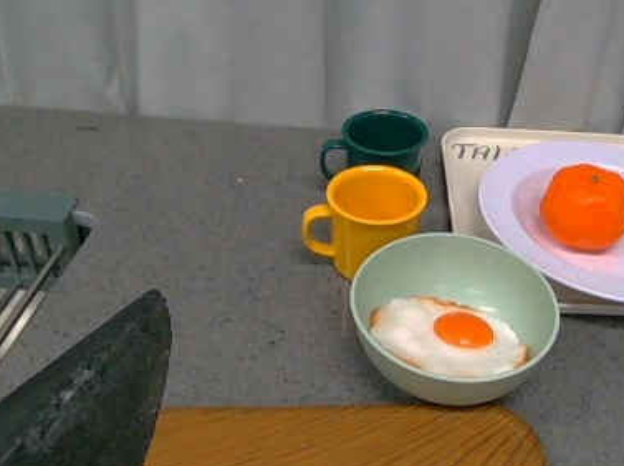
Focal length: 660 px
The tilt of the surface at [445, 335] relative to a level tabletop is 4 degrees.
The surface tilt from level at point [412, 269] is 64 degrees.
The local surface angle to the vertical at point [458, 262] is 25 degrees.
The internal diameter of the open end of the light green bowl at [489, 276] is 124 millimeters.
